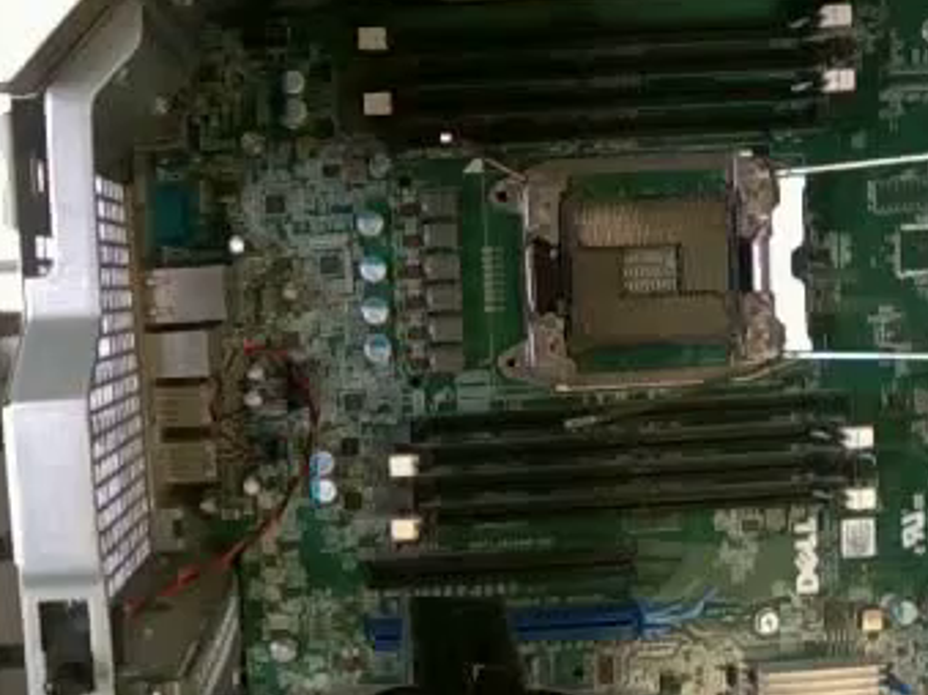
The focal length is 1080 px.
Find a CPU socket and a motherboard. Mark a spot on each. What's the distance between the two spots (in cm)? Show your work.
CPU socket: pixel (639, 258), depth ~ 35.4 cm
Motherboard: pixel (603, 313), depth ~ 35.4 cm
Gap across the image ~ 2.1 cm
Depth gap = 35.4 - 35.4 = 0.0 cm
Total distance = sqrt(gap across the image**2 + depth gap**2) = sqrt(2.1**2 + 0.0**2) = 2.1 cm
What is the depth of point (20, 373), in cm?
21.2
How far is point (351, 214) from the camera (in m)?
0.354
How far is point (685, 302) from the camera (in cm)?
35.4
